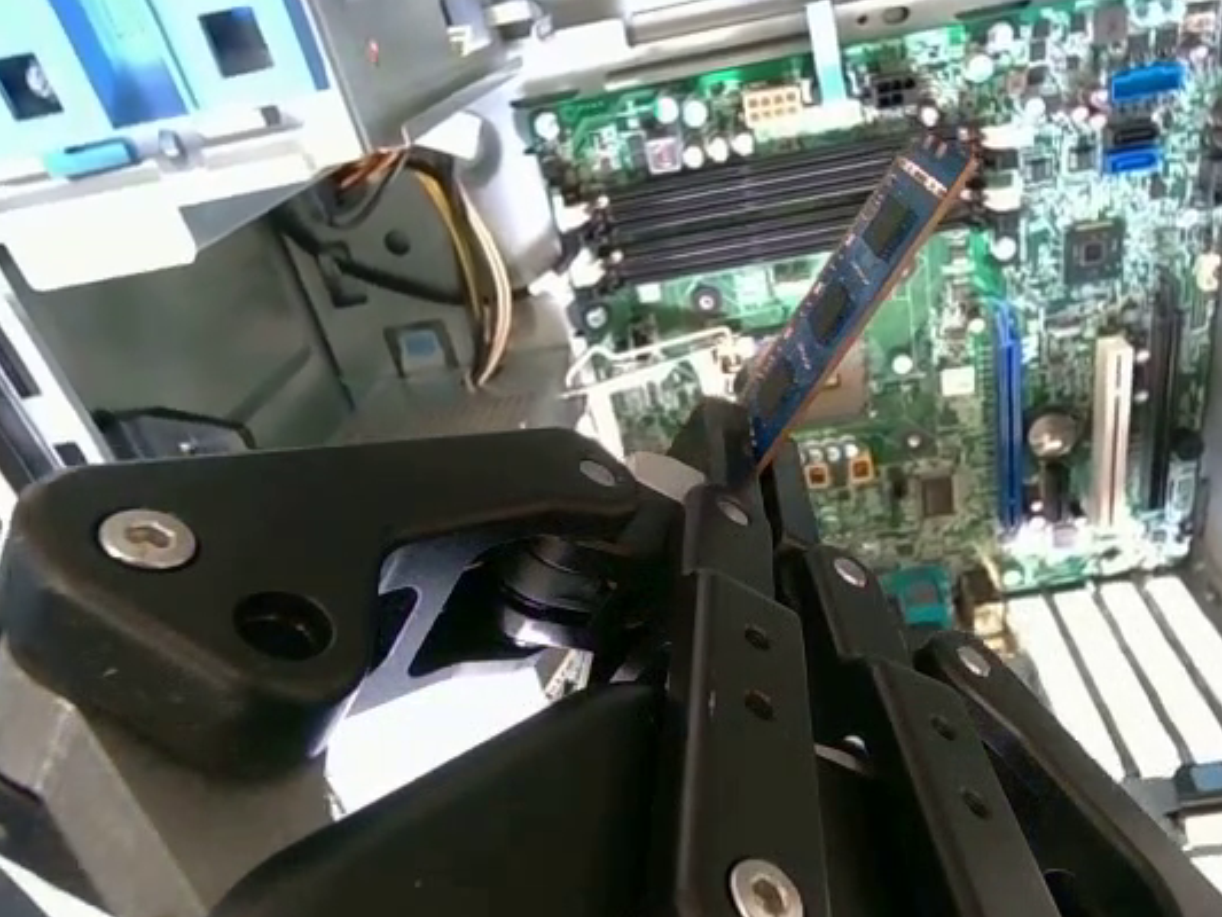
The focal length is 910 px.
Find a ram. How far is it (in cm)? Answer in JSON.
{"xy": [860, 301], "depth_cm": 13.8}
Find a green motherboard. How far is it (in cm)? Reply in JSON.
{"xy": [1053, 324], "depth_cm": 35.4}
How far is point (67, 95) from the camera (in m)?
0.170
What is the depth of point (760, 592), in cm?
10.8
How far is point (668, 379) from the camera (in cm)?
36.8
